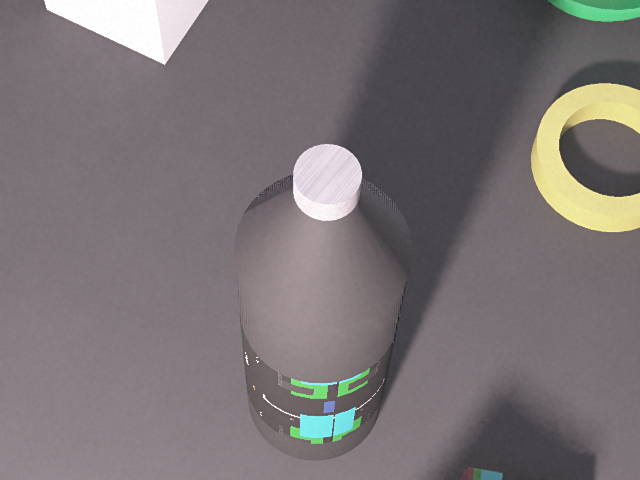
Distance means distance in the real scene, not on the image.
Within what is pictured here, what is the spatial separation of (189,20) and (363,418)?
13.64 inches

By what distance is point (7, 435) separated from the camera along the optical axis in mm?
829

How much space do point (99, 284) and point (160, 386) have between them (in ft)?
0.280

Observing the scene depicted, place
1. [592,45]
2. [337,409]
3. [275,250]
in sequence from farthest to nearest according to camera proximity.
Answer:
[592,45] → [337,409] → [275,250]

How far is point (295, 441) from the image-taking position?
792mm

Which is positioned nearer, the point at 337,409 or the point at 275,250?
the point at 275,250

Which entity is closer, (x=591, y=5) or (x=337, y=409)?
(x=337, y=409)

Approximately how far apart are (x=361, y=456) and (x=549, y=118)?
0.904 feet

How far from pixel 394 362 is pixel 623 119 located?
0.252 m

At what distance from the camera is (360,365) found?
67.5 centimetres

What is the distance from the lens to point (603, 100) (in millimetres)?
917

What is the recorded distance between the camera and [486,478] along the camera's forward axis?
794 mm

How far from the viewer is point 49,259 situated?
88.1cm

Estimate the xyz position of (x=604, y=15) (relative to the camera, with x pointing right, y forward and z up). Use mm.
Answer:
(204, 923, 161)

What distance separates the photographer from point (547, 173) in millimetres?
891

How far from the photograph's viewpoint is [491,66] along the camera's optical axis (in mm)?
955

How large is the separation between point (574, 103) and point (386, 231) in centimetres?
35.4

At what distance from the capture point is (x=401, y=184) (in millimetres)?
912

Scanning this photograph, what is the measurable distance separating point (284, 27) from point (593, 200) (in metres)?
0.265

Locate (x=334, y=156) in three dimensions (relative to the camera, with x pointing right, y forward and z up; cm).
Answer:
(0.6, 56.6, 3.7)

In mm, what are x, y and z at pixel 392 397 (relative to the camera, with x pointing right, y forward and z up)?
(48, 845, -104)

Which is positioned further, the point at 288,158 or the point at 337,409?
the point at 288,158

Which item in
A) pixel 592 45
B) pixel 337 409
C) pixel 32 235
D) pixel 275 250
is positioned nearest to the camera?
pixel 275 250
